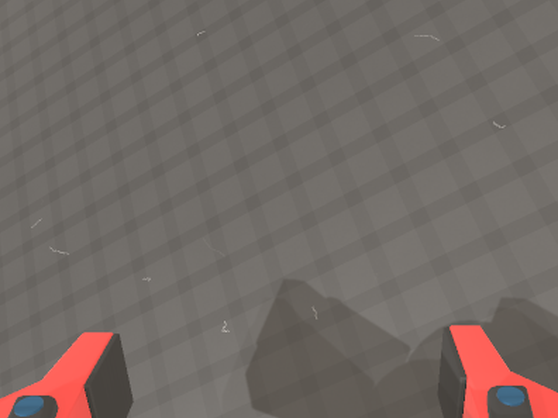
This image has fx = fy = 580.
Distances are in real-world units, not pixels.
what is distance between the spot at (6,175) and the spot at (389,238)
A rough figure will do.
approximately 17 centimetres
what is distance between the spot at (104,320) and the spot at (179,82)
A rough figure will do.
approximately 9 centimetres
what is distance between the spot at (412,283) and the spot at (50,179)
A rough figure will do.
approximately 16 centimetres
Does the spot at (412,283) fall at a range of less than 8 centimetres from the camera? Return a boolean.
false
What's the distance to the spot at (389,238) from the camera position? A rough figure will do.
approximately 16 centimetres
